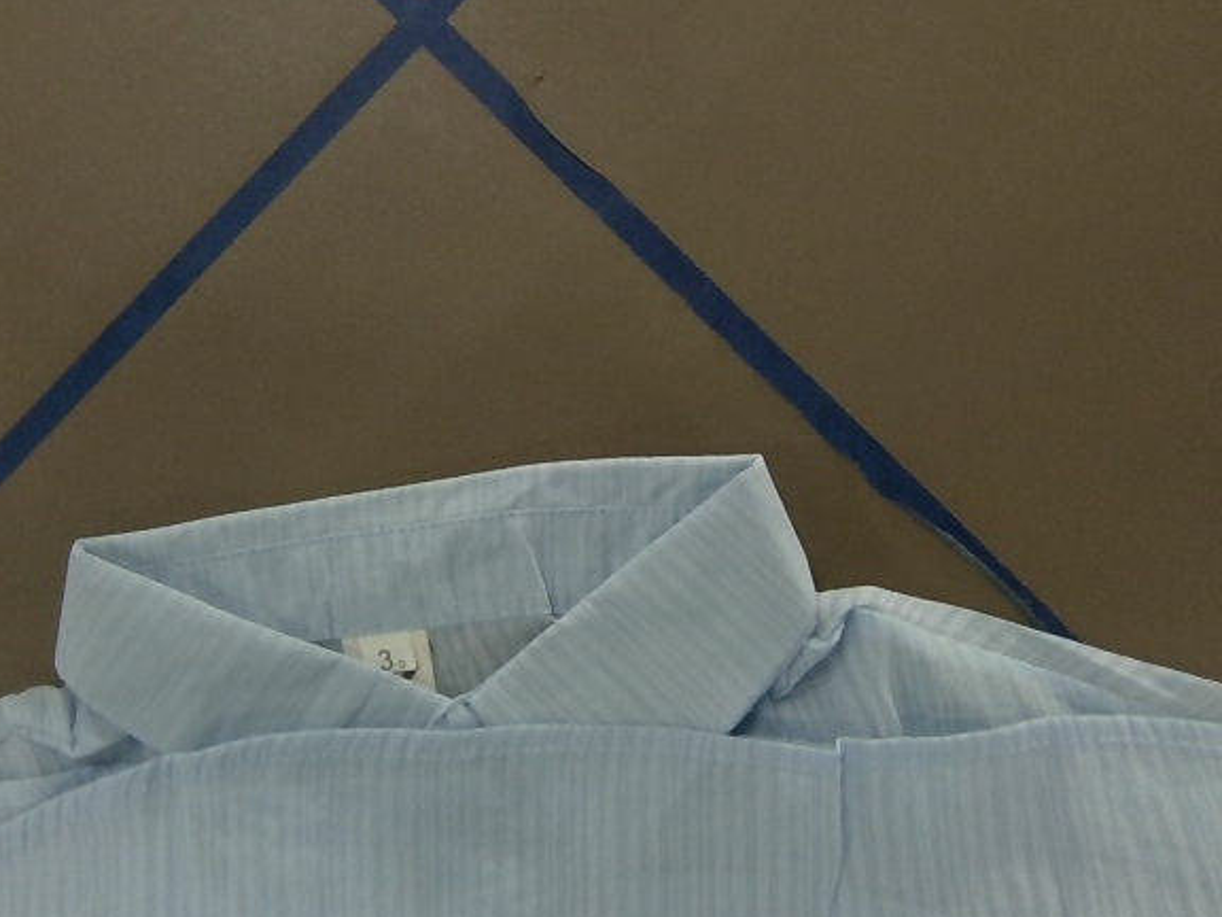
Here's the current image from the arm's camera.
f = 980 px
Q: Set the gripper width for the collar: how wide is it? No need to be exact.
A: 7 centimeters
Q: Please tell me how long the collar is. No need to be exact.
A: Somewhere around 22 centimeters.
